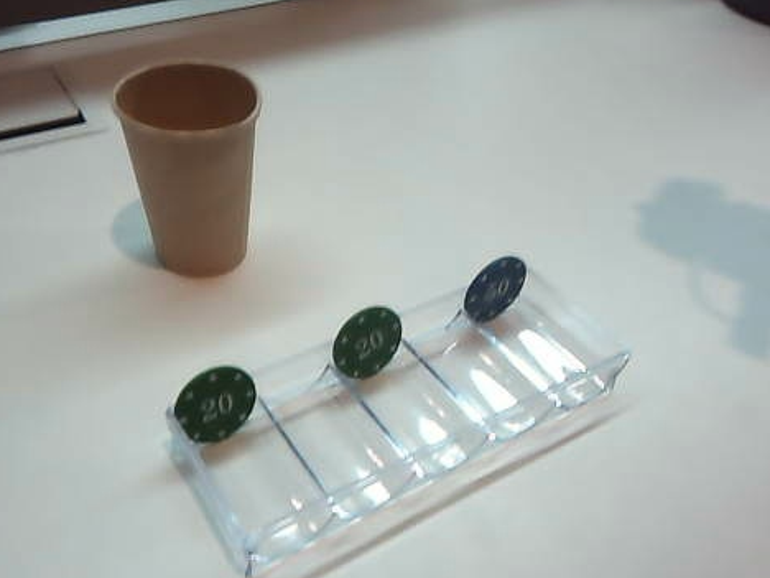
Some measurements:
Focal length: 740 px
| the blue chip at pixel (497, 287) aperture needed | 0.041 m. |
